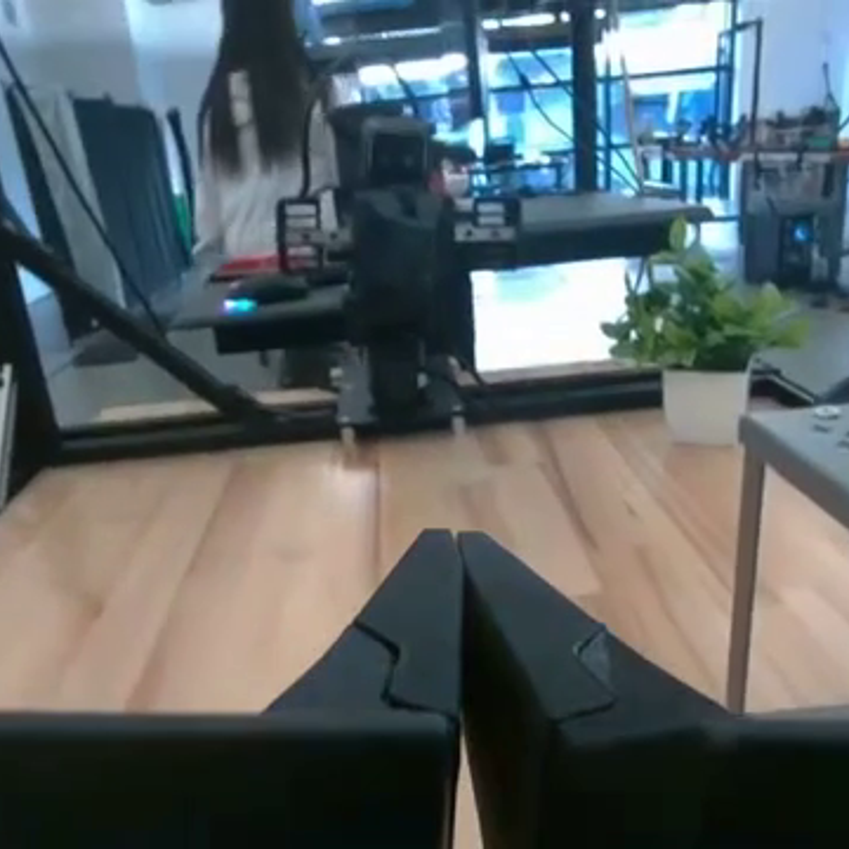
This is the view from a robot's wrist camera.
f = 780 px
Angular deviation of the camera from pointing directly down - 69 degrees
